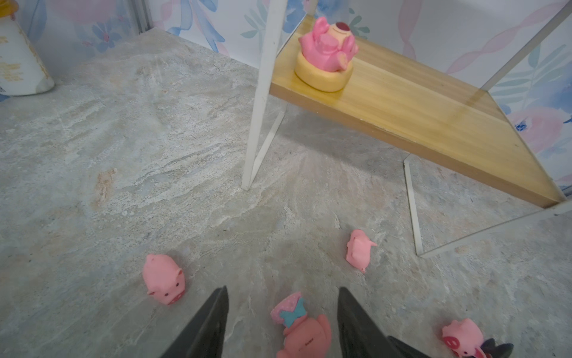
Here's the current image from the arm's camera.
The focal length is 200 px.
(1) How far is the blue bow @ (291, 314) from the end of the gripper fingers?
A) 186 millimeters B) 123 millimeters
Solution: B
